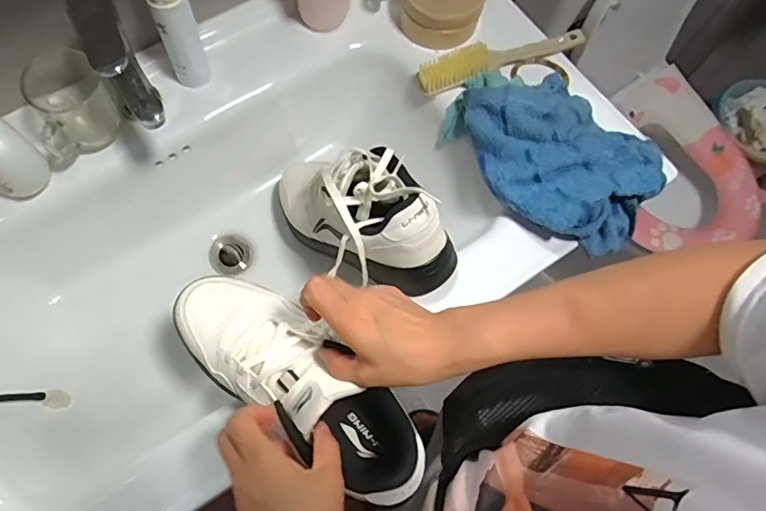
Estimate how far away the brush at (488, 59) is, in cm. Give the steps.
Edge pixels: (419, 83), (579, 29)
Physical span across the view: about 21.4 cm
Apparent span = sqrt((579 - 419)^2 + (83 - 29)^2) = 169 px
Focal length: about 490 px
Distance from the camera = focal length * physical span / apparent span = 490 * 21.4 / 169 = 62.0 cm
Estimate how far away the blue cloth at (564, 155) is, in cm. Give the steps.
Edge pixels: (461, 93), (635, 220)
Physical span across the view: about 25.0 cm
Apparent span = sqrt((635 - 461)^2 + (220 - 93)^2) = 215 px
Distance from the camera = focal length * physical span / apparent span = 490 * 25.0 / 215 = 57.0 cm
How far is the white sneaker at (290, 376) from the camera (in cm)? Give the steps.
Edge pixels: (189, 284), (416, 490)
Physical span across the view: about 27.4 cm
Apparent span = sqrt((416 - 189)^2 + (490 - 284)^2) = 307 px
Distance from the camera = focal length * physical span / apparent span = 490 * 27.4 / 307 = 43.7 cm
